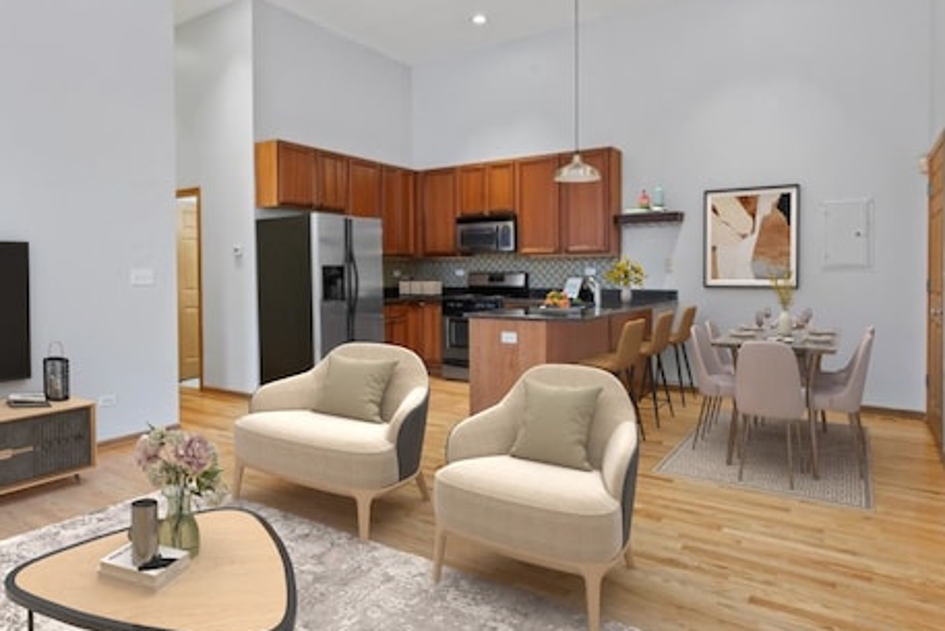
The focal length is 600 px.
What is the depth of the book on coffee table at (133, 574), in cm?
173.1
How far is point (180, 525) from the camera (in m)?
1.88
